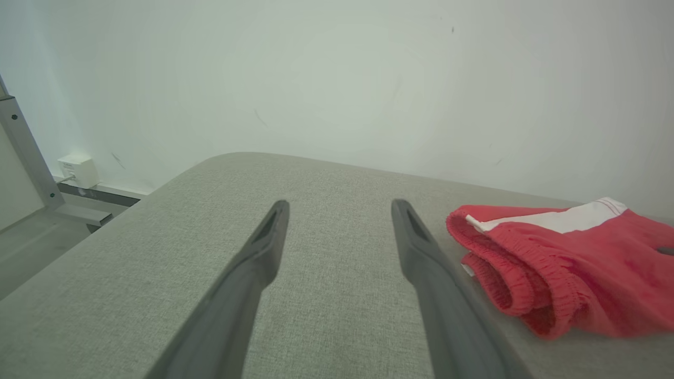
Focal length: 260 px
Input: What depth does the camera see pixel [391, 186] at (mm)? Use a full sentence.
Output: Relative to the camera, pixel [391, 186] sits at a depth of 391 mm.
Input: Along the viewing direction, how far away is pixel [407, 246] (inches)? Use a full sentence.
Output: From the viewpoint of this photo, pixel [407, 246] is 3.4 in away.
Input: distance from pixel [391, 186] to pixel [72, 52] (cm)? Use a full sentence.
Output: The distance from pixel [391, 186] to pixel [72, 52] is 87.4 cm.
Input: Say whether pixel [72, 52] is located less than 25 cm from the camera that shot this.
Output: no
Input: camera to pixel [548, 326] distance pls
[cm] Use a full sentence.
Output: Pixel [548, 326] has a depth from the camera of 18.8 cm.
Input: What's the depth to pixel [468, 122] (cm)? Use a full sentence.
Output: Pixel [468, 122] has a depth from the camera of 55.7 cm.
